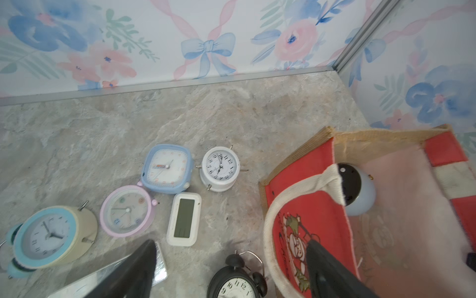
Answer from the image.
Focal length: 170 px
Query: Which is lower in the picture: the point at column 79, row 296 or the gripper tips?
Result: the point at column 79, row 296
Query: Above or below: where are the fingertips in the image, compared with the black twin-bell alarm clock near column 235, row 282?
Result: above
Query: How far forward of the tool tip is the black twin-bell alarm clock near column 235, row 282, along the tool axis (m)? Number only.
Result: 0.097
